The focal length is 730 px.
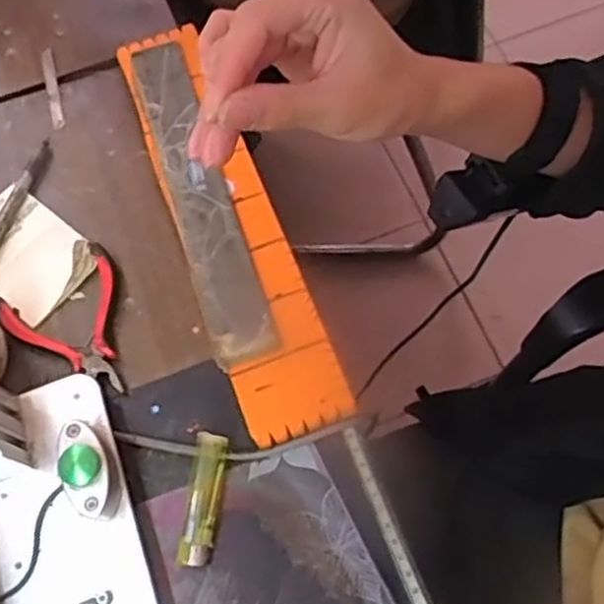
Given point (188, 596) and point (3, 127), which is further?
point (3, 127)

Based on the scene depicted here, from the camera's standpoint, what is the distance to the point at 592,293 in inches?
21.10

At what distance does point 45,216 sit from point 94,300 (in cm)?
8.1

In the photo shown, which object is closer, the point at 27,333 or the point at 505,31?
the point at 27,333

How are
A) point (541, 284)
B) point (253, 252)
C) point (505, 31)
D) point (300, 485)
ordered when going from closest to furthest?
point (300, 485) → point (253, 252) → point (541, 284) → point (505, 31)

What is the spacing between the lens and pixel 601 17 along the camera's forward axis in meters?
1.408

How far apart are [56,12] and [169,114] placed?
16.4cm

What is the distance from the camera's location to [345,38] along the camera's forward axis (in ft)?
1.031

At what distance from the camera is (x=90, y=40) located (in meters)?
0.610

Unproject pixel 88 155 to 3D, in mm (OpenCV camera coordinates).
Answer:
(-168, -115, 570)

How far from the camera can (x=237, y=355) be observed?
0.483 meters

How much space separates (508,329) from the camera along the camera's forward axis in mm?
1186

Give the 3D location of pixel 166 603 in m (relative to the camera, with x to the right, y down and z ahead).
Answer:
(-0.080, 0.178, 0.434)

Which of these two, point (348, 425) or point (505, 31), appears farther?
point (505, 31)

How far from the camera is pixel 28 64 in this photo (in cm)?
60.6

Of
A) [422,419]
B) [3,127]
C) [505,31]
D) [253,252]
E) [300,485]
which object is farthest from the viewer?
[505,31]

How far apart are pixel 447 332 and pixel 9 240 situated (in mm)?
798

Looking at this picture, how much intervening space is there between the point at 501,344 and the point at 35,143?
0.836m

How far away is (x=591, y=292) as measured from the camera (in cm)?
53.7

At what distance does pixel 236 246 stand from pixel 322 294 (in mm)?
769

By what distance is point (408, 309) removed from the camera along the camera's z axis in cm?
126.2

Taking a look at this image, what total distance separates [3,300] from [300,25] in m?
0.324

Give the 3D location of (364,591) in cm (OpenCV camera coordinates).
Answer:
(3.7, 17.2, 43.4)
